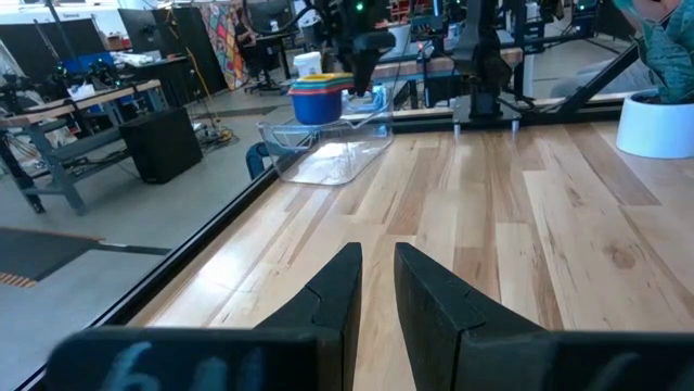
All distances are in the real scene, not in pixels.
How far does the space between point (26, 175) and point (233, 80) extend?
92.64 inches

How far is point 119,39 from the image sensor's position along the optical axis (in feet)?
11.77

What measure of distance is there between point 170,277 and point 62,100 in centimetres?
265.3

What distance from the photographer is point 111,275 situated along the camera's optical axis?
203.6 cm

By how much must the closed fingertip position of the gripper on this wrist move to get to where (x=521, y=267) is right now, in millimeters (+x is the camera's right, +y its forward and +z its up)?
(157, 230, -48)

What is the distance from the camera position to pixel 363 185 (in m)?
0.56

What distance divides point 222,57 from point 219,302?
15.041ft

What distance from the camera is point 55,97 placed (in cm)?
240.3

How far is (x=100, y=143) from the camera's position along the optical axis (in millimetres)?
3172

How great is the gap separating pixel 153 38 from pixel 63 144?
1429 mm

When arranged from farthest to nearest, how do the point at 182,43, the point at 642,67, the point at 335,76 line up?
the point at 182,43
the point at 642,67
the point at 335,76

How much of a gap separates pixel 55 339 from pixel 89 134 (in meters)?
2.34

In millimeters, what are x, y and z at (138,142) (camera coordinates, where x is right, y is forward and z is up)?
(-1900, 3141, 500)

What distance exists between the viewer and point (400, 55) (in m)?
1.85

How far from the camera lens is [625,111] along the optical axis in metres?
0.51

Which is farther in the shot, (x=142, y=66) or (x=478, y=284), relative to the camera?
(x=142, y=66)

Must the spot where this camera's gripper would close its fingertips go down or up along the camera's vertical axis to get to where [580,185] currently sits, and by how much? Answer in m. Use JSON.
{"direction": "up", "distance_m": 0.036}

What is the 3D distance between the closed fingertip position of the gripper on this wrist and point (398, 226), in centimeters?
33.4

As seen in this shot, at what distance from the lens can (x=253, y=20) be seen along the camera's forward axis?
178.63 inches

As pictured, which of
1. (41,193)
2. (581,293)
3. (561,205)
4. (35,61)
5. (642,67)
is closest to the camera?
(581,293)

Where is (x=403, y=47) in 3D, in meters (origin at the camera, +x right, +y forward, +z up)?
(0.305, 1.952, 0.842)

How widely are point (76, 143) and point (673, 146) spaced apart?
3.82m

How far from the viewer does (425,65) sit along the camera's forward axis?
1.66m

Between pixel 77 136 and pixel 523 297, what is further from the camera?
pixel 77 136

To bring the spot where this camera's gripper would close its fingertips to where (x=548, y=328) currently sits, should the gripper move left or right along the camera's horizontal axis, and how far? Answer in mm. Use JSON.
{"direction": "right", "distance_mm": 147}

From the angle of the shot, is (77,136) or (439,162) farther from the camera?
(77,136)

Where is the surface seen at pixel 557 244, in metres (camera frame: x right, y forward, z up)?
(0.215, 0.359, -0.048)
